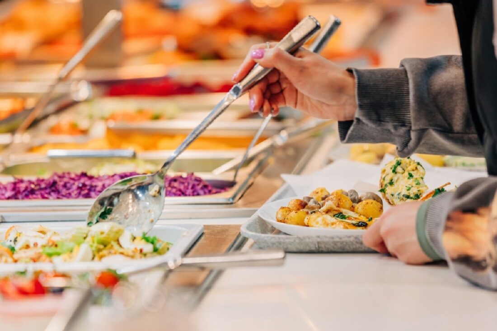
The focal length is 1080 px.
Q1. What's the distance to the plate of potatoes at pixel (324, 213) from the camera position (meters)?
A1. 1.23

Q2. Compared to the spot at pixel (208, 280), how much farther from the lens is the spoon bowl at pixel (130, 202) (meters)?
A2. 0.20

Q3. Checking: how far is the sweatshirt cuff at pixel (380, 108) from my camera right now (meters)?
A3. 1.29

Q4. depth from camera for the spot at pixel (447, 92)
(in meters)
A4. 1.26

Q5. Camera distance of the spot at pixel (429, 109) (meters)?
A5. 1.28

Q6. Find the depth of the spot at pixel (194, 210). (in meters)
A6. 1.39

